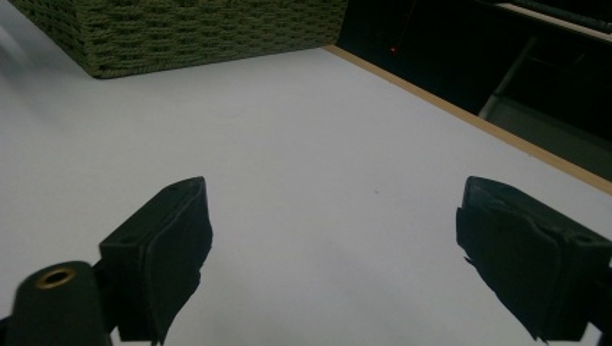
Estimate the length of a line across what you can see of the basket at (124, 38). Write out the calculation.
Real size ~ 37.6 cm
Edges: (51, 38), (337, 38)
Size in pixels = 337 - 51 = 286 px
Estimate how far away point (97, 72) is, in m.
0.283
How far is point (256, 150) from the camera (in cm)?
25.8
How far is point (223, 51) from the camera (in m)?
0.369
